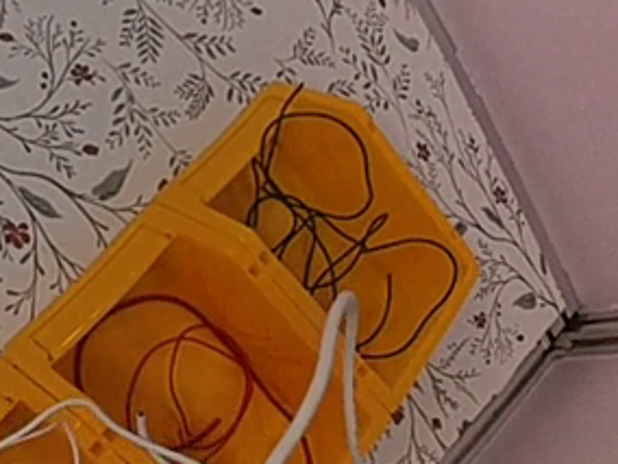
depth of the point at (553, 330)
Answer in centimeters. 66.2
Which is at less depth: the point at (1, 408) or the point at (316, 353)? point at (1, 408)
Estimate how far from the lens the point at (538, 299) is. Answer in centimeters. 63.2
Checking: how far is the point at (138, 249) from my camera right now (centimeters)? 38.7
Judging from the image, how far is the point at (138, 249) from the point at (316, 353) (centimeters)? 11.1
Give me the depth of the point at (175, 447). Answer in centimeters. 41.9
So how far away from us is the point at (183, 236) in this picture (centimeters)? 38.9
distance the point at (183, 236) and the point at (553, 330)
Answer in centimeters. 41.0
